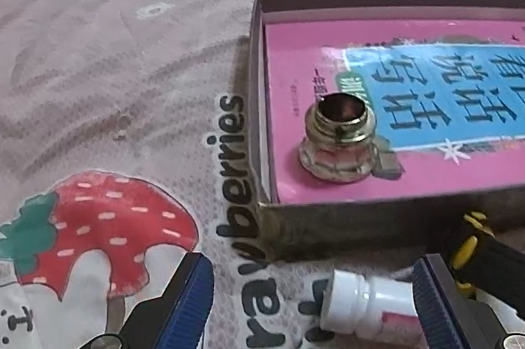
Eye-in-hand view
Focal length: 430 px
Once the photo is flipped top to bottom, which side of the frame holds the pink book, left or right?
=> right
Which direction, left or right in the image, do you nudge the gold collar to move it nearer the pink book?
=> right
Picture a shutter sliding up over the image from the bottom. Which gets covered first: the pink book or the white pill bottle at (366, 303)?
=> the white pill bottle
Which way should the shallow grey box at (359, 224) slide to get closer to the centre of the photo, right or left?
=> left
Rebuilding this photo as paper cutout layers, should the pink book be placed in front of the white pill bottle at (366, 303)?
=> no
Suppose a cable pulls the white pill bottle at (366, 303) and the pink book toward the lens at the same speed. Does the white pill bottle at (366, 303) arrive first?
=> yes
